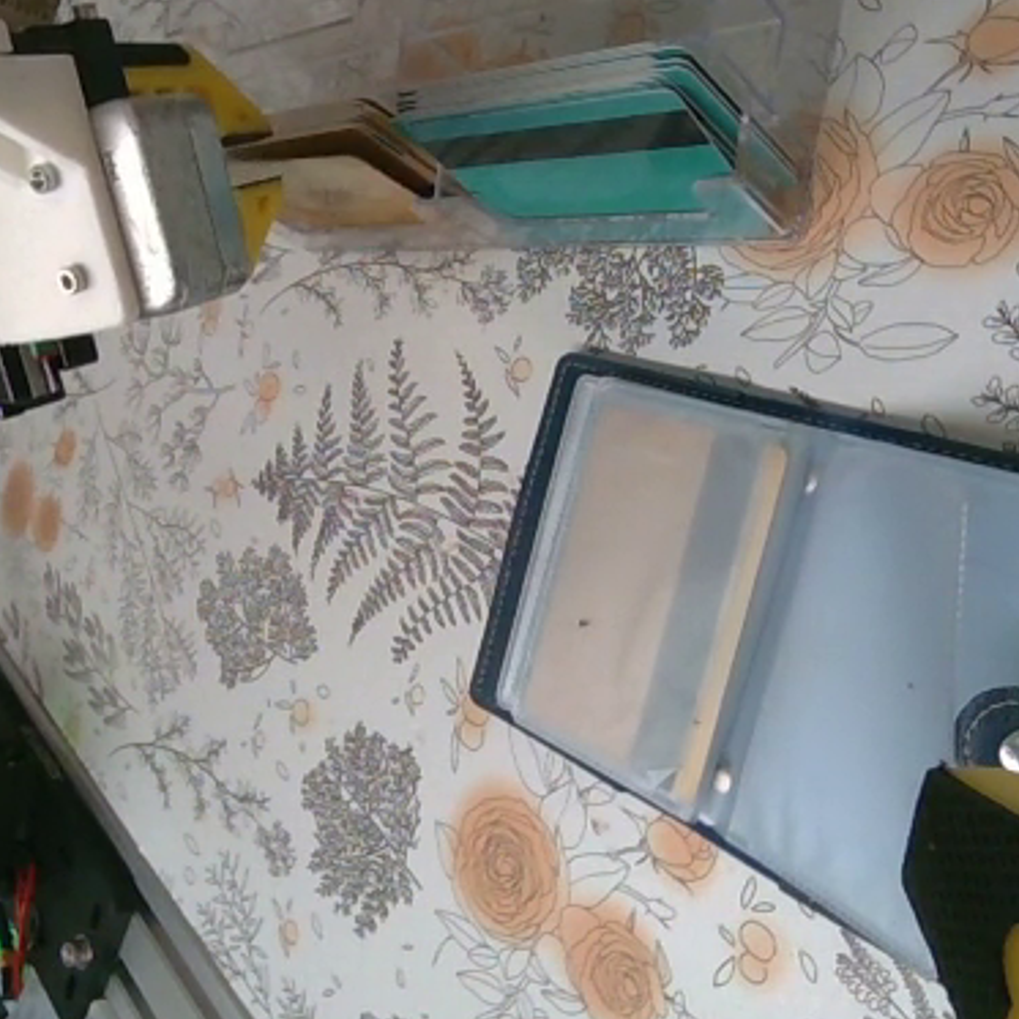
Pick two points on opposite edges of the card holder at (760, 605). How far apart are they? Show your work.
Real size ≈ 10.0 cm
Edges: (814, 899), (927, 438)
Size in the image = √((927 − 814)² + (899 − 438)²) = 475 px
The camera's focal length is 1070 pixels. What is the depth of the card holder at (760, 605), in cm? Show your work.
Distance from the camera = focal length × real size / size in the image = 1070 × 10.0 / 475 = 22.5 cm
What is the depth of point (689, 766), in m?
0.25
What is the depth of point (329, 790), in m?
0.35
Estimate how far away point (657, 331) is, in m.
0.28
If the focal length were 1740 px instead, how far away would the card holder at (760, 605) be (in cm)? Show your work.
Distance from the camera = focal length × real size / size in the image = 1740 × 10.0 / 475 = 36.6 cm
